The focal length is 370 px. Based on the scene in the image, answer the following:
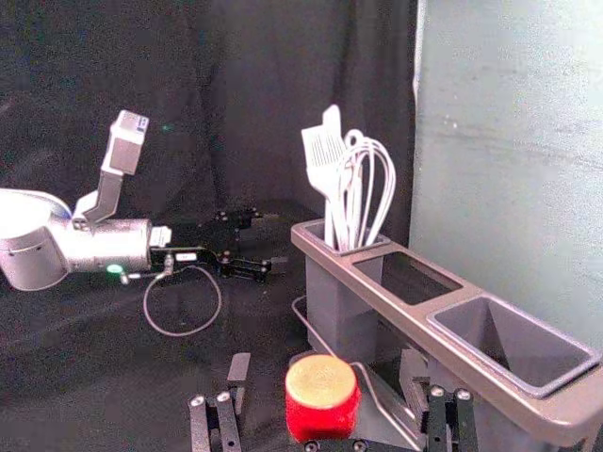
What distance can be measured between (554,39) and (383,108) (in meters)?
0.351

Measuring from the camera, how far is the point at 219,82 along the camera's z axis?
30.26 inches

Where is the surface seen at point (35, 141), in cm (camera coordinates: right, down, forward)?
(-49.1, -15.8, 67.9)

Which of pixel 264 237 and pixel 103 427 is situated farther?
pixel 264 237

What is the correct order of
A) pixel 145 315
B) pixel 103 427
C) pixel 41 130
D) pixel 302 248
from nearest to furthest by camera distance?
pixel 302 248
pixel 103 427
pixel 145 315
pixel 41 130

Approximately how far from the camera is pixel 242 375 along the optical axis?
14.3cm

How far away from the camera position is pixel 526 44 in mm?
658

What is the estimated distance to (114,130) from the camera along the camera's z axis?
30.5 centimetres

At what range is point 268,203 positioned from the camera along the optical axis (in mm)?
904

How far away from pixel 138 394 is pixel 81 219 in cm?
18.1

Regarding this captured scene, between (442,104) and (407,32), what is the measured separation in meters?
0.179

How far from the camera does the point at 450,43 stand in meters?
0.784

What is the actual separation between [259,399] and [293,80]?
677 mm

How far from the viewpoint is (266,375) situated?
384 millimetres

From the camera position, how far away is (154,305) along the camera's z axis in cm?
49.9

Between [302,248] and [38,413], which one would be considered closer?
[302,248]

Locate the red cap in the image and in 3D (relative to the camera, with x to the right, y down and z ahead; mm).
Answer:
(322, 404), at (7, 60, 125)

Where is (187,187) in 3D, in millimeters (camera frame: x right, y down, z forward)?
(-249, -86, 819)
